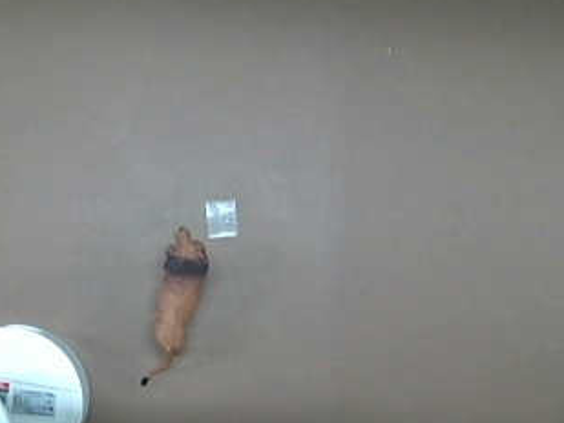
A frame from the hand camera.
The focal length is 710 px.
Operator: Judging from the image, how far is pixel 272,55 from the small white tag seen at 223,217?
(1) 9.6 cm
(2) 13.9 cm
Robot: (2)
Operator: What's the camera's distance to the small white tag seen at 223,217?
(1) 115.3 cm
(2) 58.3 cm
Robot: (2)
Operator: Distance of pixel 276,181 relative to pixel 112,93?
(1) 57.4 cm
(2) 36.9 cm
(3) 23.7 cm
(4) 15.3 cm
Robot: (4)
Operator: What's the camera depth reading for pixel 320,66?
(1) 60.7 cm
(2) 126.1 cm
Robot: (1)
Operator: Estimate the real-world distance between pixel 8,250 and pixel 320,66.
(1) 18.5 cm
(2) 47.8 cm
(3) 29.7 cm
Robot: (3)
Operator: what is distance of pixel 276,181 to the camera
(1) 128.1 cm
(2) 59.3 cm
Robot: (2)
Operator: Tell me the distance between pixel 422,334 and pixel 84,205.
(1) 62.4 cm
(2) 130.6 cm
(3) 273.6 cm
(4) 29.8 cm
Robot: (4)
